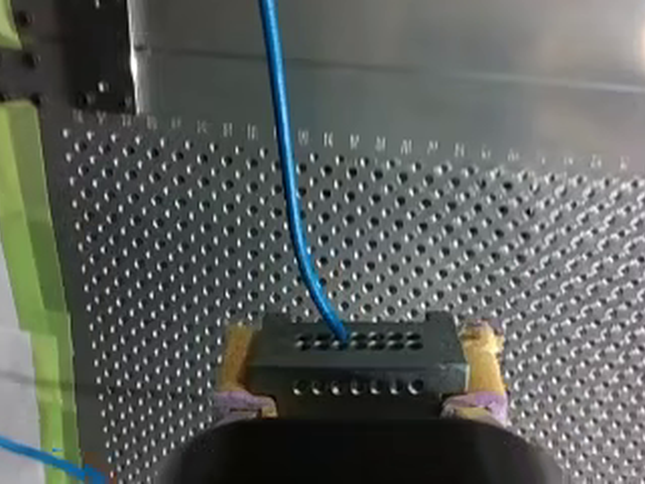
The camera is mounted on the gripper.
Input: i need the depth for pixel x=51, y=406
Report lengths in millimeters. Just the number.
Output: 618
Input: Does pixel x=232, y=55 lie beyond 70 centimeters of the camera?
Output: No
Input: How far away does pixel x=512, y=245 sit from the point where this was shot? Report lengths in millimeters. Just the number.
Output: 477
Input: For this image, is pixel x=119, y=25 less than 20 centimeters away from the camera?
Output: No
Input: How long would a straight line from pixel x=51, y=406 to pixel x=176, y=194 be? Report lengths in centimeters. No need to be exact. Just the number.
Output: 28
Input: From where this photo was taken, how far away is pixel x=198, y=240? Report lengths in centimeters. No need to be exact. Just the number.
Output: 52
